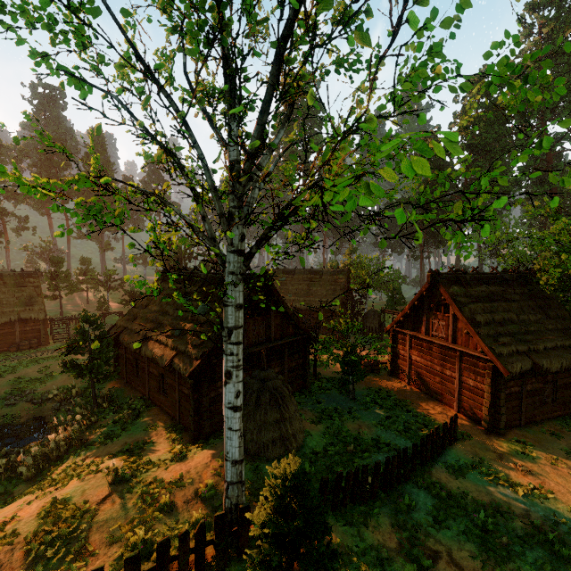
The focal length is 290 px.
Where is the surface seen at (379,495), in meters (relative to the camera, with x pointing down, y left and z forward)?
(7.54, -3.38, 10.24)

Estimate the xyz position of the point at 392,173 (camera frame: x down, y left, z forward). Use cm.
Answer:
(-102, -97, 261)

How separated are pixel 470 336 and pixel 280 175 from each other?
59.4 m

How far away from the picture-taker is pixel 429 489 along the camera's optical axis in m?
10.6

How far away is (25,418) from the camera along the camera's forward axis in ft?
59.8

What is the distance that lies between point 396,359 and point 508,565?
13.6 m

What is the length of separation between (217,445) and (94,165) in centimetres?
1178

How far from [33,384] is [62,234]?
23113 millimetres

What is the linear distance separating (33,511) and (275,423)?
7962 millimetres

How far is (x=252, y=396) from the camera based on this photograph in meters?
11.9

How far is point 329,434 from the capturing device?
13867 mm

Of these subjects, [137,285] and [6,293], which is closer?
[137,285]

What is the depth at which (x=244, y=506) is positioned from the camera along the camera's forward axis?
24.0ft

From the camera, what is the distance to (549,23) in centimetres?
4909

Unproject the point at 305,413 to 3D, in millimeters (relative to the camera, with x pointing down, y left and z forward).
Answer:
(7157, -1122, 15961)

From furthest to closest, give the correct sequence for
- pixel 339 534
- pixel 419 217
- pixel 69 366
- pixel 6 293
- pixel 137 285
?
pixel 6 293
pixel 69 366
pixel 339 534
pixel 137 285
pixel 419 217

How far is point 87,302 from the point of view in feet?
172

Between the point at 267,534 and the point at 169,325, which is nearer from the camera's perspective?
the point at 267,534

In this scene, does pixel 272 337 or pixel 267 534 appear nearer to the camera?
pixel 267 534

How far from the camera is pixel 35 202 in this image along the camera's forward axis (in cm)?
5681

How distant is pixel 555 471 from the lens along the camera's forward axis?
1153 cm

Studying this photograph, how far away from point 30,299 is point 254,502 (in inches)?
1325

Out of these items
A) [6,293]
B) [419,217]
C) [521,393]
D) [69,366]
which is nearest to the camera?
[419,217]
